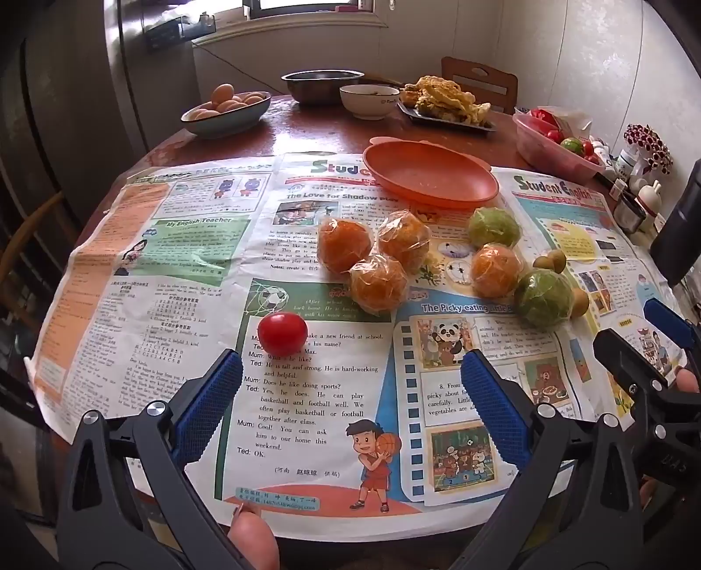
A gripper closing on the cherry tomato located at (283, 333) needs an opening of about 2.9 centimetres.
When the newspaper located at (196, 252) and the cherry tomato located at (283, 333) are compared by distance to the camera, the closer is the cherry tomato.
